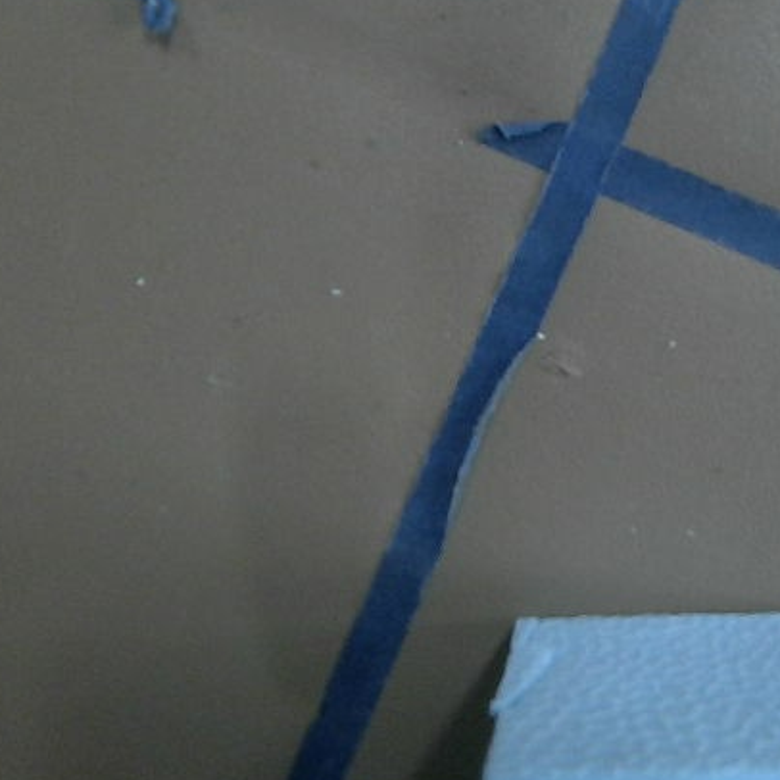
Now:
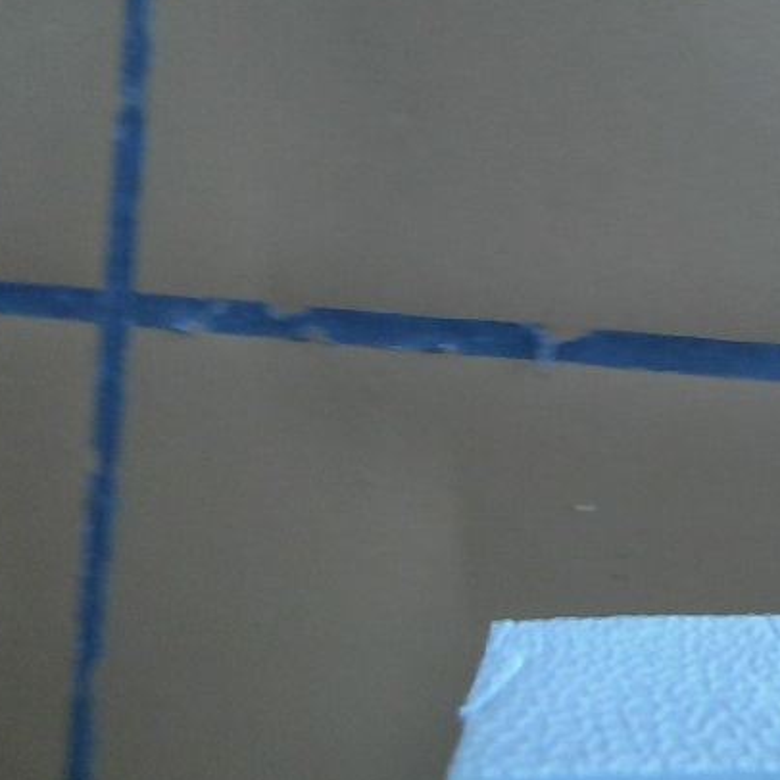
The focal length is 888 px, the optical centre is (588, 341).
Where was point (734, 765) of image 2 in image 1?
moved
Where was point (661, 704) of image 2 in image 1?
moved
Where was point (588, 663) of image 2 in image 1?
moved
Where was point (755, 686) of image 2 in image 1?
moved
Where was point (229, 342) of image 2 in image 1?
out of view
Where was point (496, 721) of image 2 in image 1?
moved
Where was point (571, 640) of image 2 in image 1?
moved
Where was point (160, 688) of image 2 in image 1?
out of view
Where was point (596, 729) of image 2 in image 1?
moved
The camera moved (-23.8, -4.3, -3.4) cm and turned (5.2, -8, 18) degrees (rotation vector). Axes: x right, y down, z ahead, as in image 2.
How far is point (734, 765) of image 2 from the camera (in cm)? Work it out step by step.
Same point in image 1: it moved, so can't triangulate
Estimated depth ~ 11.2 cm
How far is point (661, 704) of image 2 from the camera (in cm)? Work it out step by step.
Same point in image 1: it moved, so can't triangulate
Estimated depth ~ 12.7 cm
